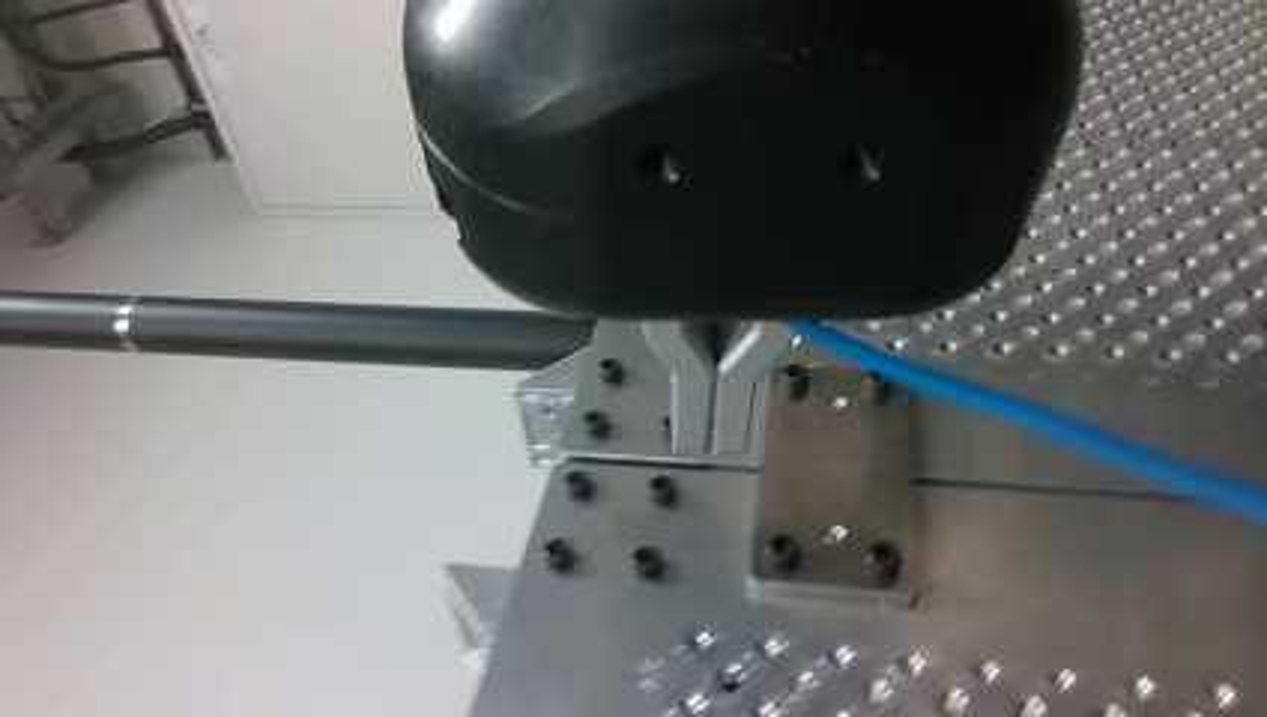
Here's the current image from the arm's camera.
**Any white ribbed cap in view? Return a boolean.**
False

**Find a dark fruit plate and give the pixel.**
I'd need a view that shows the dark fruit plate, and this one doesn't.

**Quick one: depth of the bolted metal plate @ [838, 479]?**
30.5 centimetres

